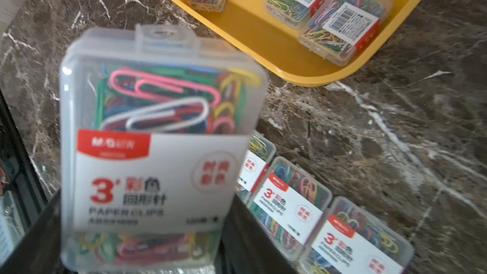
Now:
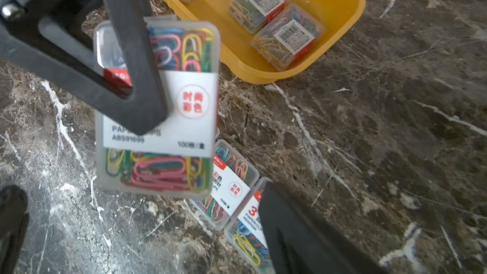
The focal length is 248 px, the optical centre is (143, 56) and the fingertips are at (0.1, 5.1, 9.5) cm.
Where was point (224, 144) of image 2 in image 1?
[283, 162]
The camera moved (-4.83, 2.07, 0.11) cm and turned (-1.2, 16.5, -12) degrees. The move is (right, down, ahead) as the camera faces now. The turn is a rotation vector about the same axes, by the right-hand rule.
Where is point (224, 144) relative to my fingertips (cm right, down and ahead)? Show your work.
Match in image 1: (283, 162)
Lens distortion: small
Without the rotation = (283, 162) rotated by (1.2, -16.5, 12) degrees = (179, 163)
Parallax in x = 179 − 224 = -45 px
Pixels from centre = 179 − 143 = 36 px
Depth = (focal length × move right − pixels from centre × move ahead) ÷ parallax = (248 × (-4.83) − 36 × 0.11) ÷ (-45) = (-1197.84 − 3.96) ÷ (-45) = -1201.8 ÷ (-45) = 26.7 cm
Right of the camera ≈ 8.7 cm
Down from the camera ≈ 8.9 cm
Offset = (right, down, depth) − fingertips = (8.7, 8.9, 26.7) − (0.1, 5.1, 9.5) = (8.6, 3.8, 17.2) cm
Between the fingers? no
